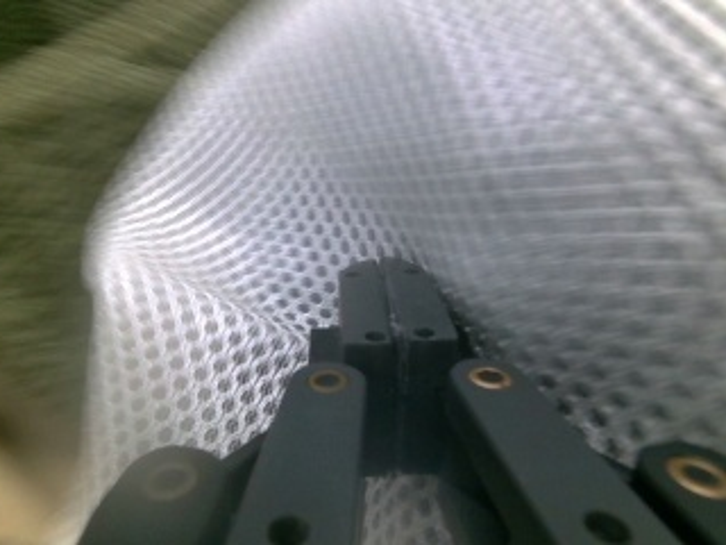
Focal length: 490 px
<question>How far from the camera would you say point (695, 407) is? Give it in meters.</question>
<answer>0.075 m</answer>
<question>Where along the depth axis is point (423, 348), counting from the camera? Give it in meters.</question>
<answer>0.080 m</answer>
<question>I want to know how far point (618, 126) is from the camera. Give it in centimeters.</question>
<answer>8.2 cm</answer>
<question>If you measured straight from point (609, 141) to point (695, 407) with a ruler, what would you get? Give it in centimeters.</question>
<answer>4.3 cm</answer>
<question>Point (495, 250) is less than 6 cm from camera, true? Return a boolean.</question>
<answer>false</answer>
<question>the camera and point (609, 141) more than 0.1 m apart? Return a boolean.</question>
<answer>false</answer>
